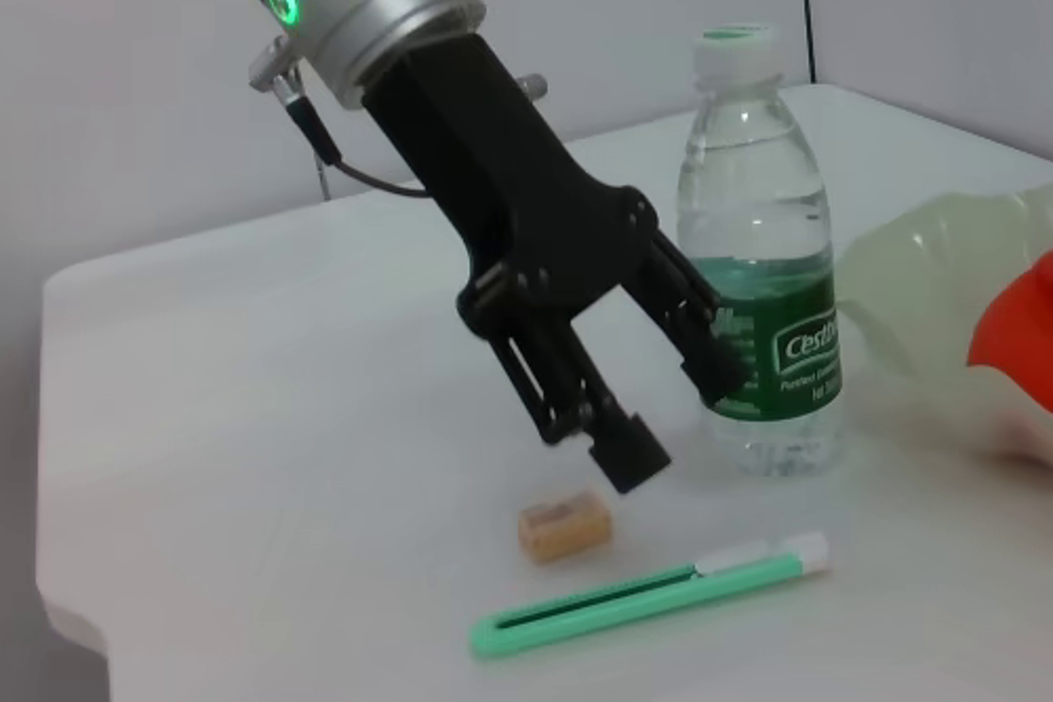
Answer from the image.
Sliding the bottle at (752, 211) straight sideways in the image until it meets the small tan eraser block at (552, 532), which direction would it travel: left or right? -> left
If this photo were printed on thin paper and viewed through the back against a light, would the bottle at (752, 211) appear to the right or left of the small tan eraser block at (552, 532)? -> left
